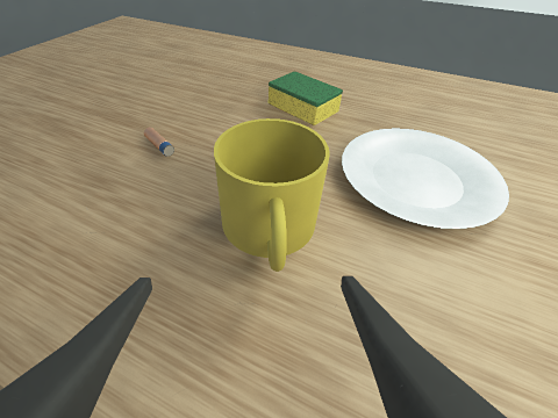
distance camera the sponge at (305, 96)
No need to be exact. approx. 0.40 m
From the camera, how far is the point at (298, 344)? No need to be exact. approx. 0.22 m
I'd like the distance from the camera to the battery at (159, 142). No need to be exact. approx. 0.35 m
Need depth of the plate at (426, 178) from the camera. No need to be exact. approx. 0.34 m
By how much does the camera's distance to the point at (83, 224) exceed its distance to the point at (471, 340)? No need to be exact. approx. 0.05 m
Along the viewing direction, how far away is the point at (43, 278)? No need to be exact. approx. 0.24 m
What's the camera depth reading for the mug at (270, 163)? No need to be exact. approx. 0.30 m
